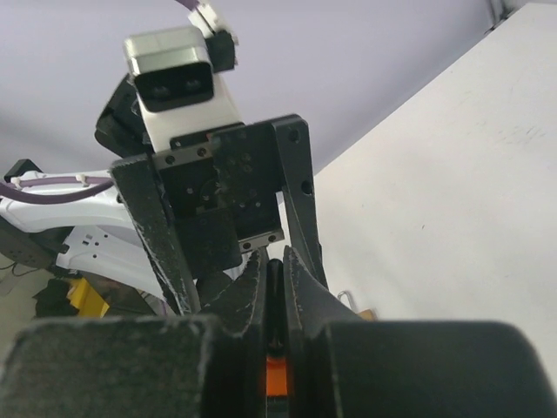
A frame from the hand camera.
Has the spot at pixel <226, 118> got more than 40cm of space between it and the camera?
No

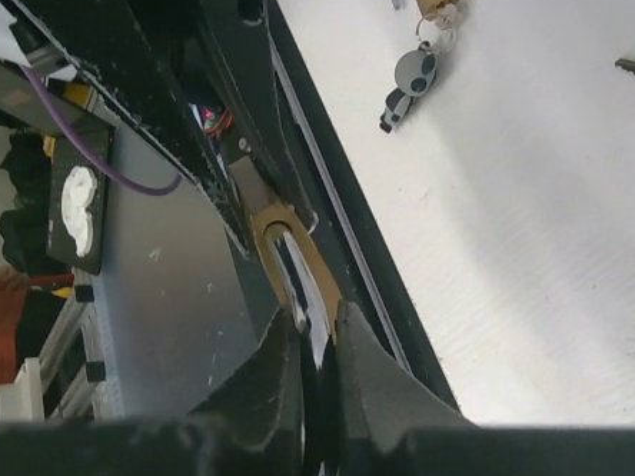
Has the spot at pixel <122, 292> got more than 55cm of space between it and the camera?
Yes

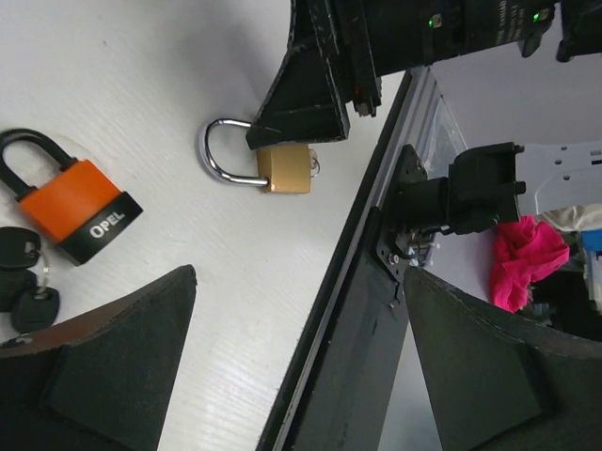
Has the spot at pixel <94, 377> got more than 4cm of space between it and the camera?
Yes

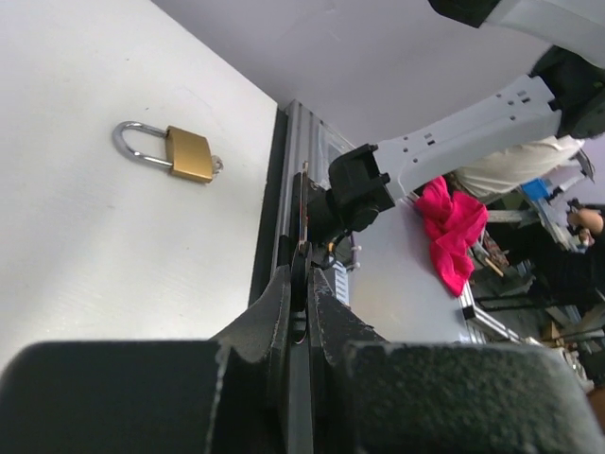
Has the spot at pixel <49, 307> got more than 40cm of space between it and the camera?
No

